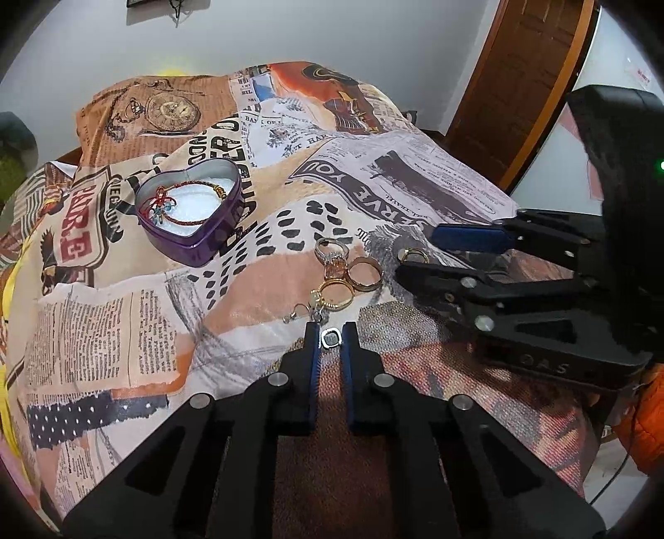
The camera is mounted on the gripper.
From the viewpoint of this shot, is the point @ 220,190 under 11 in away? Write 1 for yes and 0 for no.

1

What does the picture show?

Two black grippers are working around a small group of rings and a heart-shaped container on a patterned cloth.

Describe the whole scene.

A black gripper holds a small silver-coloured item over a patterned cloth, with several rings and other jewellery close by. A purple heart-shaped container with red and gold jewellery inside sits to the left, and another black gripper reaches in from the right. Behind them are a pale wall and a brown door.

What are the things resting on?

They are resting on a cloth printed with newspaper-style text and pictures.

